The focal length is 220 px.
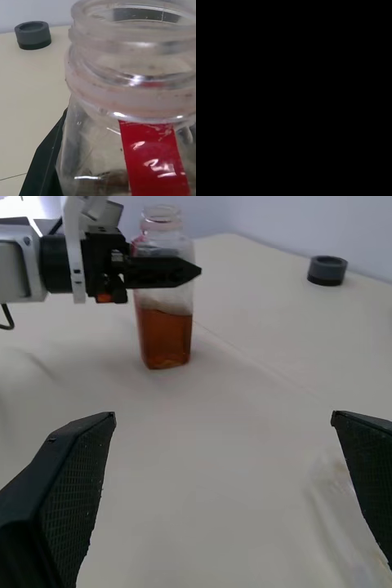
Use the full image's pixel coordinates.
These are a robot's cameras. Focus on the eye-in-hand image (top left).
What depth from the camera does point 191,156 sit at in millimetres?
81

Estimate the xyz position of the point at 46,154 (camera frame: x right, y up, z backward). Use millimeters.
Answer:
(-17, -19, -72)

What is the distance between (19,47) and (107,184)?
0.43 m

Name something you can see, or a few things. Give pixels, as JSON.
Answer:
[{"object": "small clear plastic bottle", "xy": [151, 133]}]

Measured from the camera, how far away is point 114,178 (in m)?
0.08

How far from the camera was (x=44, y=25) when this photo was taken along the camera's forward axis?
1.389ft

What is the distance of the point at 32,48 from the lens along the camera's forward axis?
42.6 cm

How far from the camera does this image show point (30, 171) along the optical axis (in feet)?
0.22

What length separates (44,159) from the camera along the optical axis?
0.230ft

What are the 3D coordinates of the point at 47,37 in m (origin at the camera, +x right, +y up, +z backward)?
(-0.100, 0.120, -0.423)

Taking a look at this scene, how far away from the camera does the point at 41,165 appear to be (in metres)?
0.07

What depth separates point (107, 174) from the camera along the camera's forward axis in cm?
8.0

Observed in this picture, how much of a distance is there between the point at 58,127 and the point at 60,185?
0.02 m
